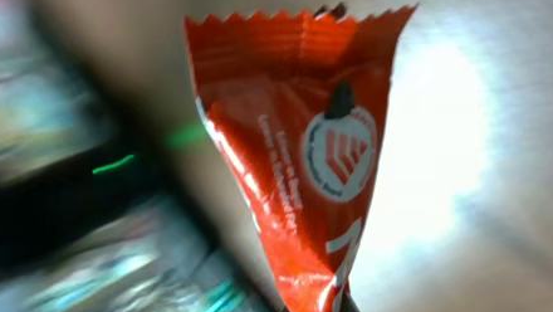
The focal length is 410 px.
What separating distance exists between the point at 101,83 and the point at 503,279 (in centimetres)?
31.8

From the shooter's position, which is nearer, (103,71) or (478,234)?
(478,234)

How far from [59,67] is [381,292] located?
0.319 metres

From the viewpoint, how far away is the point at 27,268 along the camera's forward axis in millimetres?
272

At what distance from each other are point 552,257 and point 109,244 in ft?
0.982

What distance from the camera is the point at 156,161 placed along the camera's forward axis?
332mm

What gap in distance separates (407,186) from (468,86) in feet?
0.179

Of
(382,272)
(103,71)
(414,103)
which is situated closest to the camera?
(414,103)

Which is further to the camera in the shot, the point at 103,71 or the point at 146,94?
the point at 103,71

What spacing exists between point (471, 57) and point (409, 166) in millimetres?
55

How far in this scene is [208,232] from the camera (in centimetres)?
32.3

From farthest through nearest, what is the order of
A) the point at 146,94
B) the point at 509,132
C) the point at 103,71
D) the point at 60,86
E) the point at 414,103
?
the point at 60,86 > the point at 103,71 > the point at 146,94 > the point at 414,103 > the point at 509,132

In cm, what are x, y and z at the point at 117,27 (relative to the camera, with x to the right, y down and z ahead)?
(-10.8, -8.8, 29.5)

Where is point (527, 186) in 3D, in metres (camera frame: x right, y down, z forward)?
(0.096, 0.012, 0.148)

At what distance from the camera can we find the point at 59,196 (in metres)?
0.305

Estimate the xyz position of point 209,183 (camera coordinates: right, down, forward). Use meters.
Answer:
(-0.047, 0.019, 0.294)

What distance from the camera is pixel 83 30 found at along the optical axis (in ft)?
1.074

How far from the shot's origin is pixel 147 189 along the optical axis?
33.3cm

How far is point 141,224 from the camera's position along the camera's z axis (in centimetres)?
33.3

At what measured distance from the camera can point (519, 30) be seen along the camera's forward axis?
133 mm

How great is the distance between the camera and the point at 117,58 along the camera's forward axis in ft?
1.021

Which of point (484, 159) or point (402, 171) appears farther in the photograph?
point (402, 171)
